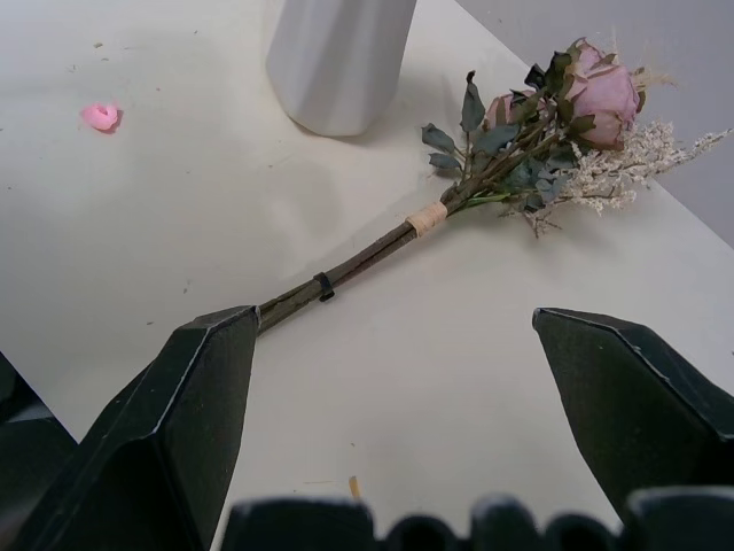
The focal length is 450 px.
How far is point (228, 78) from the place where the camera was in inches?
11.63

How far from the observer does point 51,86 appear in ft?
0.83

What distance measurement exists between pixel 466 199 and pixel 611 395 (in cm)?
22.4

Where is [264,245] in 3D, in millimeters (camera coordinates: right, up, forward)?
(-54, 17, 254)

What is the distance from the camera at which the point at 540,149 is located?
0.29 m

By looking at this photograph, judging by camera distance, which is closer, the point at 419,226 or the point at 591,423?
the point at 591,423

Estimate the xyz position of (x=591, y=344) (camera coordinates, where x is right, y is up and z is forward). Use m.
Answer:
(0.042, -0.013, 0.082)

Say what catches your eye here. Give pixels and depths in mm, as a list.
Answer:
- taller vase (338, 59): 250 mm

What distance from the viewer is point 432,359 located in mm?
254

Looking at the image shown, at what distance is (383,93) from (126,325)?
0.634 feet

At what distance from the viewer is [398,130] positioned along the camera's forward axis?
0.32 meters

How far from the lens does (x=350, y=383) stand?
9.18 inches

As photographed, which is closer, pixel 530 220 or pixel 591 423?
pixel 591 423

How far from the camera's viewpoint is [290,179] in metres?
0.28

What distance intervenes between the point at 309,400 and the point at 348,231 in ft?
0.34

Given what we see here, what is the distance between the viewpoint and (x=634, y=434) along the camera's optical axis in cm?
7.0

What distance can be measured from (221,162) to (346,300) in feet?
0.36

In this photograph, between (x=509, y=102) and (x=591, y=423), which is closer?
(x=591, y=423)
